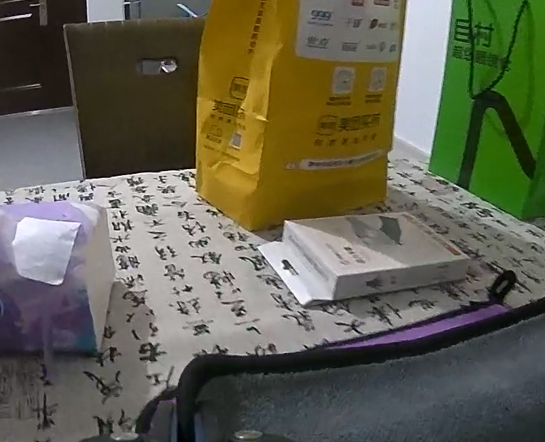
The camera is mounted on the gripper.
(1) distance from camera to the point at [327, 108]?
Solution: It's about 42.5 cm away.
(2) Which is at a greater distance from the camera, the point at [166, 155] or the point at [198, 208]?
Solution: It would be the point at [166, 155].
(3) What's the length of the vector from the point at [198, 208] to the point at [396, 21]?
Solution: ~27.0 cm
